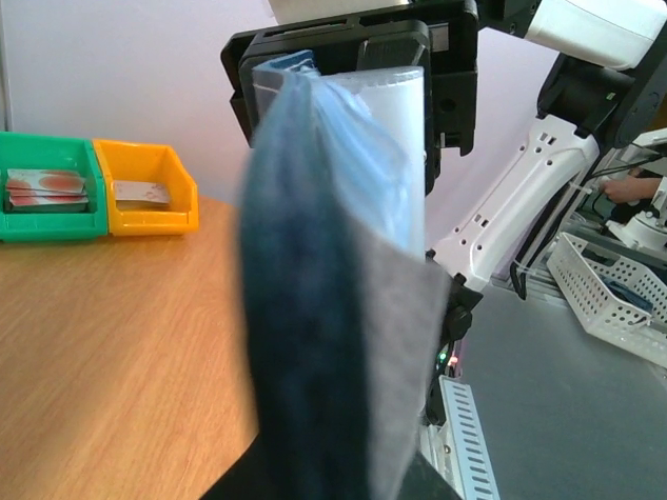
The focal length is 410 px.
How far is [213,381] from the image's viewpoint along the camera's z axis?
1.410ft

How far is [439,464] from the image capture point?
0.43 meters

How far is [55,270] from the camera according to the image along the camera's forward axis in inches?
19.14

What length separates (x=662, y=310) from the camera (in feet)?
2.70

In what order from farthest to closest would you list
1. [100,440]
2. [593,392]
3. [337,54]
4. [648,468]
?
[593,392], [648,468], [100,440], [337,54]

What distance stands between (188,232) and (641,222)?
128.1 cm

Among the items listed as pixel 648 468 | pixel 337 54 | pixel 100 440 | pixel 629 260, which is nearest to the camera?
pixel 337 54

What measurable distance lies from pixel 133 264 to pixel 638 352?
83.4 cm

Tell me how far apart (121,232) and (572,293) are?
0.80 m

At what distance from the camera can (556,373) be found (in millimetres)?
622

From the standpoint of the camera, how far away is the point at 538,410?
1.786ft

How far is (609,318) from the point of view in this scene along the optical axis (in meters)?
0.71

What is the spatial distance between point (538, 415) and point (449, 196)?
0.39m

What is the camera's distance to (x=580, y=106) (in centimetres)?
40.1

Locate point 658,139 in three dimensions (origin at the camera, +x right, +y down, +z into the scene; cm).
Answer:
(51.8, -17.7, 65.4)

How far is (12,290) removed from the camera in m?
0.44

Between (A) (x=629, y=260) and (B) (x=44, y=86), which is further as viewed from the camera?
(A) (x=629, y=260)

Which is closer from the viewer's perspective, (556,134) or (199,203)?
(556,134)

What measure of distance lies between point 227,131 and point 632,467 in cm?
76.0

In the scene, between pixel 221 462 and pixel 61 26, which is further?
pixel 61 26

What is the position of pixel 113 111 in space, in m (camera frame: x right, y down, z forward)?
(-0.386, -0.244, 0.712)

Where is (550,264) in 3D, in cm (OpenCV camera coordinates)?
(48.0, 3.3, 91.1)

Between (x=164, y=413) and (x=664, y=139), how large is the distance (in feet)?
2.65
